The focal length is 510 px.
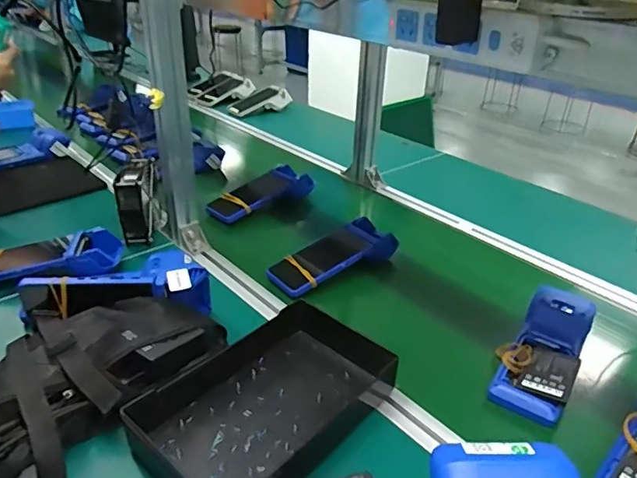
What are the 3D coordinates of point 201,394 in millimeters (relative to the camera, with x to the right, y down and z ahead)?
(-132, 176, 584)

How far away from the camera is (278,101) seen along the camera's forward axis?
163.3cm

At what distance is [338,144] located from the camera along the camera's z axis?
193.1cm

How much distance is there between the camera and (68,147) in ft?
3.923

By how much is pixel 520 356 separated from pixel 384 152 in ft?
2.740

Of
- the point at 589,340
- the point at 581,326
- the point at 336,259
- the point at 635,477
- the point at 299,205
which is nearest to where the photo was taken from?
the point at 635,477

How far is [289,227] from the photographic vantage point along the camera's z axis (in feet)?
3.522

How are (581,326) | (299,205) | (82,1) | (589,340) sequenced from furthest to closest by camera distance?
(82,1), (299,205), (589,340), (581,326)

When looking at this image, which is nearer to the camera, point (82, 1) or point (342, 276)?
point (342, 276)

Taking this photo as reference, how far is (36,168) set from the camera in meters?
1.129

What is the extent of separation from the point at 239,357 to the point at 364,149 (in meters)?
0.639

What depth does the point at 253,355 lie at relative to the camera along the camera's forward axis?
2.057 ft

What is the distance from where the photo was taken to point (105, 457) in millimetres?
529

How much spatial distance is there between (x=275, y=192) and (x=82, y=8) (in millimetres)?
1901

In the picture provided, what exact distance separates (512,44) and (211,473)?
0.518 meters

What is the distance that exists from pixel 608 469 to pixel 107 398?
1.697 ft

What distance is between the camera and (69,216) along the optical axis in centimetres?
105.7

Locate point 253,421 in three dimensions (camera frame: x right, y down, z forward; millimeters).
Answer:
(-70, 197, 554)

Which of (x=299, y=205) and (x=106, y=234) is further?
(x=299, y=205)

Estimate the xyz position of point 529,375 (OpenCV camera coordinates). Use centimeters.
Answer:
(25.4, 16.5, 60.3)

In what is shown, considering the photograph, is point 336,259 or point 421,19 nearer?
point 421,19

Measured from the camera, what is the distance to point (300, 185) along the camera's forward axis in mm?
1053

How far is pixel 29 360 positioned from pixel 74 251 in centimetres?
23.1
